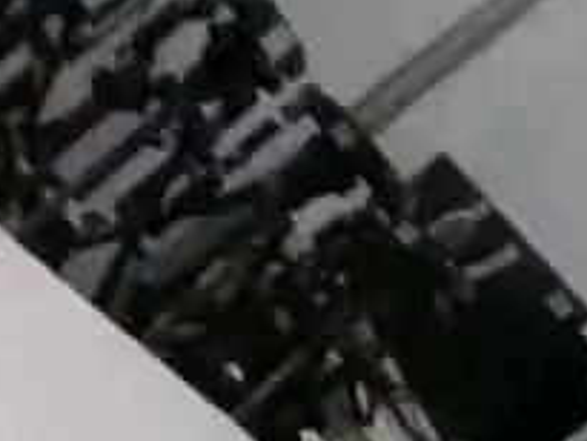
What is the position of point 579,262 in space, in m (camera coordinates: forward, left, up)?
(2.628, -0.702, -0.107)

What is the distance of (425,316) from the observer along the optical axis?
166.5 centimetres

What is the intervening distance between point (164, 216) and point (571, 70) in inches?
41.70

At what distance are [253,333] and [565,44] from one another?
1.00 meters

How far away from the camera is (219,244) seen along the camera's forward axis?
5.155ft

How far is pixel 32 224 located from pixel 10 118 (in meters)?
0.24

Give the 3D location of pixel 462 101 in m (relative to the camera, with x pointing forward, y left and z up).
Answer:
(2.185, -0.348, 0.256)

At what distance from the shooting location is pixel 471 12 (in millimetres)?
2077

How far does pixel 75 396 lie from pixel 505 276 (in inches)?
56.72

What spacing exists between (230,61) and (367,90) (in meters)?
0.73

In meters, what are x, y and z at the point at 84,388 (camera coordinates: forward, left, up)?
(0.610, 0.137, -0.111)

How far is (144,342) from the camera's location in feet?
4.84

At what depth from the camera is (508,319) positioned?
1899 millimetres

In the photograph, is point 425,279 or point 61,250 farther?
point 425,279

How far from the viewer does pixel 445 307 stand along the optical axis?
164.6 cm

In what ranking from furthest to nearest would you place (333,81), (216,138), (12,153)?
1. (333,81)
2. (216,138)
3. (12,153)

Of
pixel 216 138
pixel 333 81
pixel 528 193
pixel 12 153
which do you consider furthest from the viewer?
pixel 528 193

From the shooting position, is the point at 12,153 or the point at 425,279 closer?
the point at 12,153

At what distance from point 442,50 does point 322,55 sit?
26.3 centimetres

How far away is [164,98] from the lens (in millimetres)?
1385

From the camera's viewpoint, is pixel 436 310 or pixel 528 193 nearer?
pixel 436 310

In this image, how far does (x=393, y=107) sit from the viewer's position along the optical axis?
2099 millimetres

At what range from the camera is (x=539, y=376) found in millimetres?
1834
